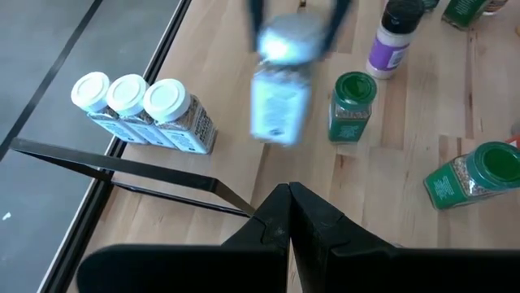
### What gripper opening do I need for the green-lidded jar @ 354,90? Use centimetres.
4.5 centimetres.

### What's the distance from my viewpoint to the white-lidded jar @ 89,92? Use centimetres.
27.9 centimetres.

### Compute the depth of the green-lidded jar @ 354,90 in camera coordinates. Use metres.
0.284 metres.

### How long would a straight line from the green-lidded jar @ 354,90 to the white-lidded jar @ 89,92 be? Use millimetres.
285 millimetres.

